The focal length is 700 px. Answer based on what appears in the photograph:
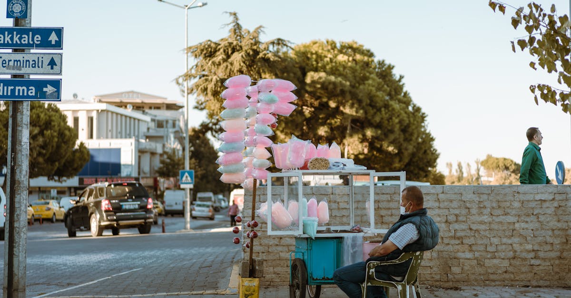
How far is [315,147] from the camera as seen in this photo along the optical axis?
821 cm

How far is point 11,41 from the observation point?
314 inches

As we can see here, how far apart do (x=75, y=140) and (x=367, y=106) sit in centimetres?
2765

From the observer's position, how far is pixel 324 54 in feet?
114

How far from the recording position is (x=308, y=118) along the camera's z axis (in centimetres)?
3219

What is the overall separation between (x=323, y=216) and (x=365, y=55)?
3035cm

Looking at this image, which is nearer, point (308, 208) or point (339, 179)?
point (308, 208)

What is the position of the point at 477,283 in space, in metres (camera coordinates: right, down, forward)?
(2.70, 1.89, 9.86)

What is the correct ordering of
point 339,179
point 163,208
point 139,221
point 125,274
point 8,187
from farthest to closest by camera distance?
point 163,208 → point 139,221 → point 125,274 → point 339,179 → point 8,187

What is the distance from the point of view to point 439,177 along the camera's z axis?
47.5 m

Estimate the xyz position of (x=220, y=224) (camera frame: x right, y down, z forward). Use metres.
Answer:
(-4.02, 4.62, 43.00)

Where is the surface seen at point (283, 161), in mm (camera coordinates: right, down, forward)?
(-19, 148, 8055)

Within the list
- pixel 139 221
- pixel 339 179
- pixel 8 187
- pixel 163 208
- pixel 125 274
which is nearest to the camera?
pixel 8 187

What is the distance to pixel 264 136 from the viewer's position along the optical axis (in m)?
8.47

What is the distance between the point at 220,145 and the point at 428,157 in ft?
104

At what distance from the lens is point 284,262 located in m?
9.82

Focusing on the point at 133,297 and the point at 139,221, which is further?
the point at 139,221

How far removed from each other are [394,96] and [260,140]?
30.5 metres

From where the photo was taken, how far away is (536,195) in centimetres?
997

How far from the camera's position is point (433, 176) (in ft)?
146

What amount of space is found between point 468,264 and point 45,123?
43.9 metres

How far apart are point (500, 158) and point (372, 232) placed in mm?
38456

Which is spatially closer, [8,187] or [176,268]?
[8,187]
